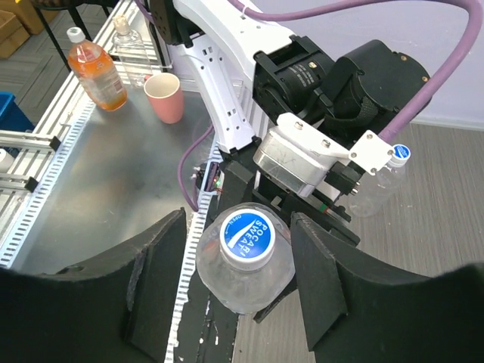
1. When the bottle cap seen at [76, 35] is pulled away from the pink cup, which side of the bottle cap seen at [76, 35] goes first, left or right?
left
2. If you cut out the bottle cap seen at [76, 35] and the pink cup and pasted them in a row keeping their left-to-right order, which would be leftmost, the bottle cap seen at [76, 35] or the pink cup?
the bottle cap
